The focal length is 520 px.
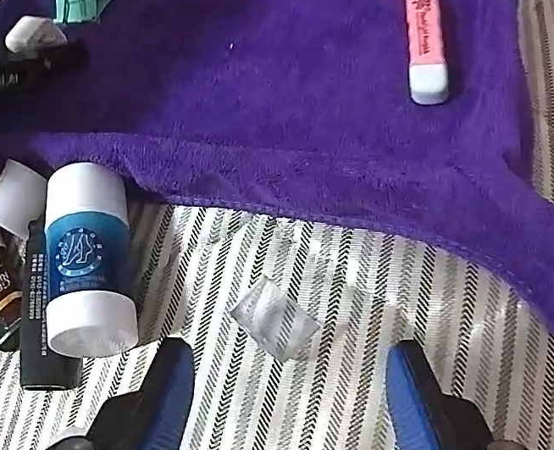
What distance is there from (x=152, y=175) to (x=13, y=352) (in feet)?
0.353

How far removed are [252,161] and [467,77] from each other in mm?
104

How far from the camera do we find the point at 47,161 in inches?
8.73

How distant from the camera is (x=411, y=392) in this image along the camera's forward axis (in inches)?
3.89

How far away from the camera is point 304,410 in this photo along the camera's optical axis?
0.562 feet

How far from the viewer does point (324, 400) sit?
0.562 feet

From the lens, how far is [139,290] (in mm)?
212

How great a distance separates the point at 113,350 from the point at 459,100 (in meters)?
0.175

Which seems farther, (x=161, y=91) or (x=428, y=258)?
(x=161, y=91)

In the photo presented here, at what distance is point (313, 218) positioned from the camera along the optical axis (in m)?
0.198

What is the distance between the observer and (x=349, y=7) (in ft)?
0.822

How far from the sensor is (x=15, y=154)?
228 millimetres

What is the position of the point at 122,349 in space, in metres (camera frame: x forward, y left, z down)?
(0.198, 0.062, 0.050)

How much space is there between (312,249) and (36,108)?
19.4 centimetres

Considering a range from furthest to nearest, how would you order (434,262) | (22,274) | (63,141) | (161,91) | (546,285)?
(161,91), (22,274), (63,141), (434,262), (546,285)

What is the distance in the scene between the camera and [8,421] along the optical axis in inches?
7.82

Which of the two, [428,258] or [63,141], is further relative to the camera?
[63,141]

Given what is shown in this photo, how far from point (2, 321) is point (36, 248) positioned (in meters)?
0.038

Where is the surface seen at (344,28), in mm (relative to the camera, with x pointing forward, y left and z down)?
(244, -33, -98)

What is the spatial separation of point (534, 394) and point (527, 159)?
80 mm

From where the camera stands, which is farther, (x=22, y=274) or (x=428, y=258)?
(x=22, y=274)

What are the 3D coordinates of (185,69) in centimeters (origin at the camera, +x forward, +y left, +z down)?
(26.1, 4.8, -8.1)

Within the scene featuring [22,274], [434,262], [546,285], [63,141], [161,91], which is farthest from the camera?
[161,91]
